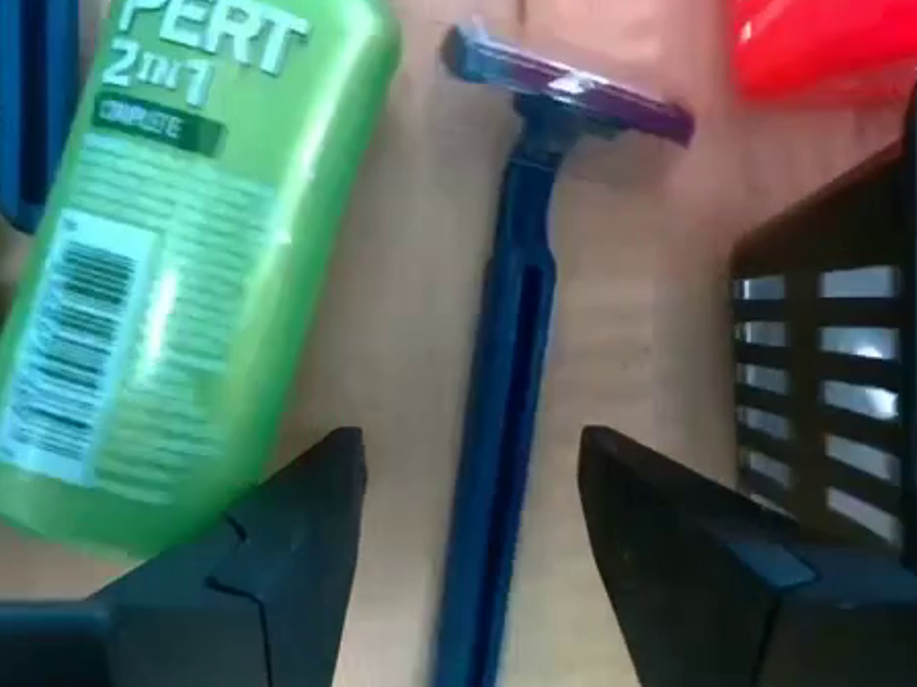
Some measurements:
(1) Tell me whether the hand should shift up or down, as the wrist camera sees it, to point at the green Pert tube located at x=124, y=429.
Solution: up
(2) what's the side-to-side gap from the fingers to the green Pert tube located at x=124, y=429
Solution: 4.2cm to the left
(3) distance from camera to the green Pert tube located at x=124, y=429?
Solution: 7.2cm
